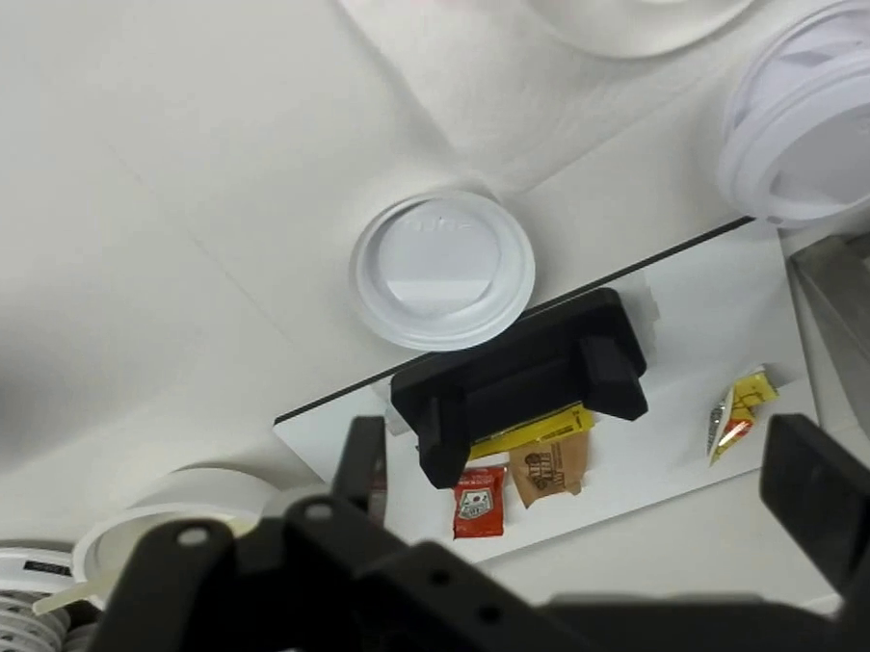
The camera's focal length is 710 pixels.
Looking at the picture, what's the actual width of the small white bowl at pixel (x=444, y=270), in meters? 0.093 meters
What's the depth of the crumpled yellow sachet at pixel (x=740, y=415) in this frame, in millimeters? 418 millimeters
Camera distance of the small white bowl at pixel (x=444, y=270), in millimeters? 358 millimeters
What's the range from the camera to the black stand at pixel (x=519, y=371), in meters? 0.384 meters
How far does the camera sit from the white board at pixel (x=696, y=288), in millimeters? 375 millimeters
